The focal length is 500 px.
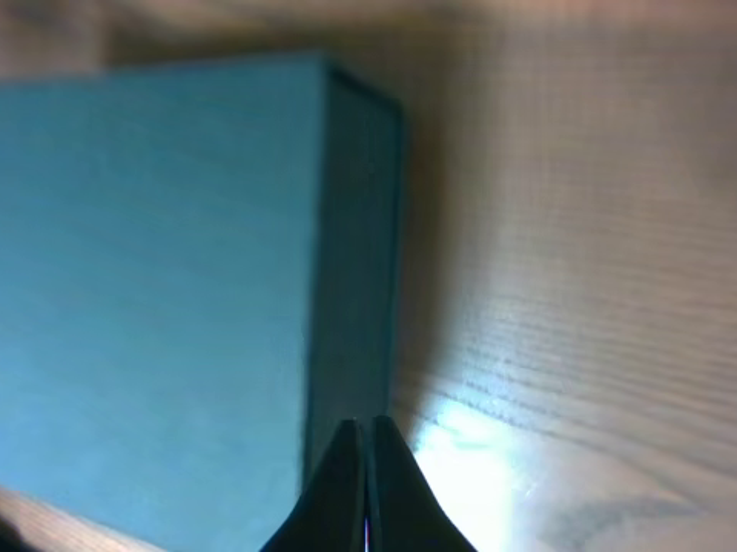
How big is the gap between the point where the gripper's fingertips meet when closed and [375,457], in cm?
2.1

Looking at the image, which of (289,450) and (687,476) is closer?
(289,450)

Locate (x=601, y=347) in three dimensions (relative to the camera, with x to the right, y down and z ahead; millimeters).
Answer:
(95, 29, 205)

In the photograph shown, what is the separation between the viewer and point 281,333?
16.0cm

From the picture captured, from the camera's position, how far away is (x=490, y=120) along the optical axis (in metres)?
0.207

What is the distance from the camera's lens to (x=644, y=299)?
0.196 m

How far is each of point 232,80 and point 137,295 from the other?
84 mm

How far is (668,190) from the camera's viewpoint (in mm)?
188

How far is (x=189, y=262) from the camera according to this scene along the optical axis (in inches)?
6.66

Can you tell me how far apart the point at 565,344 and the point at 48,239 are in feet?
0.702

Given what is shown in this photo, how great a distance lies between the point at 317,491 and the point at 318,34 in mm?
216

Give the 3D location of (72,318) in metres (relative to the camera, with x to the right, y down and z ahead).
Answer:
(-0.117, 0.017, 0.193)

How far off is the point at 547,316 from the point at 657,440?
2.57 inches

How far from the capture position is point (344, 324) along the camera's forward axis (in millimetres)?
181

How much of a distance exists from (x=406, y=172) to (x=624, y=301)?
0.344 feet

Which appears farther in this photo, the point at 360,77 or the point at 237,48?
the point at 237,48

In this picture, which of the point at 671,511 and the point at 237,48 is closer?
the point at 671,511

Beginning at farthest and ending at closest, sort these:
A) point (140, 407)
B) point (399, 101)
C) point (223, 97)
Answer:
point (399, 101)
point (140, 407)
point (223, 97)

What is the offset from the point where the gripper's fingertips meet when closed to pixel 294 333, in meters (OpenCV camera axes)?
(-0.022, -0.016, 0.063)

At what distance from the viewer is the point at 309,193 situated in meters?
0.150

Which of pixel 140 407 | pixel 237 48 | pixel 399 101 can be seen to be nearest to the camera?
pixel 140 407

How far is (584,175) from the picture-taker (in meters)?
0.198

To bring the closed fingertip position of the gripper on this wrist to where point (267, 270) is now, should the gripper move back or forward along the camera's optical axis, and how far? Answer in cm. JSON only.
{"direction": "forward", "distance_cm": 6.4}

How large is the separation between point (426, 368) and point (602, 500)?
3.65 inches

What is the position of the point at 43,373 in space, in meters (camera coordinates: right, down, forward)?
(-0.135, 0.041, 0.204)

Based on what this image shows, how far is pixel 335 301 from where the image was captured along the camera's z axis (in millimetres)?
171

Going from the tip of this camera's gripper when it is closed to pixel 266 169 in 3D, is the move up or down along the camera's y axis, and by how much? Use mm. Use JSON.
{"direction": "up", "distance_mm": 67}
